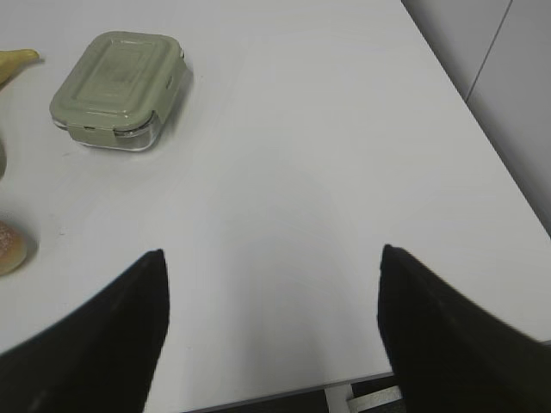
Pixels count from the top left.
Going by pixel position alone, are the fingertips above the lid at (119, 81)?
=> no
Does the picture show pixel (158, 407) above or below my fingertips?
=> below
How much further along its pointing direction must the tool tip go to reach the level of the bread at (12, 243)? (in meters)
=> about 0.198 meters
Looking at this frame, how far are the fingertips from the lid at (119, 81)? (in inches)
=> about 14.0 inches
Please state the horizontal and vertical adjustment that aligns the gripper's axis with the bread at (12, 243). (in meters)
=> 0.204 meters left, 0.105 meters down
